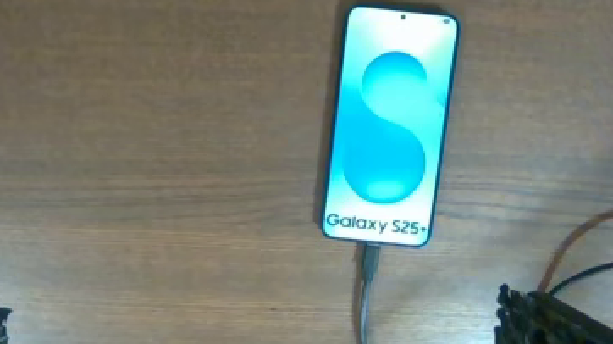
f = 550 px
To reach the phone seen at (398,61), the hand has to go right.
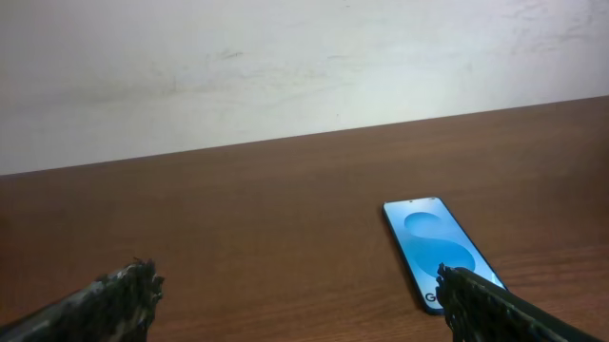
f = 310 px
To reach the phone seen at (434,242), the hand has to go right.
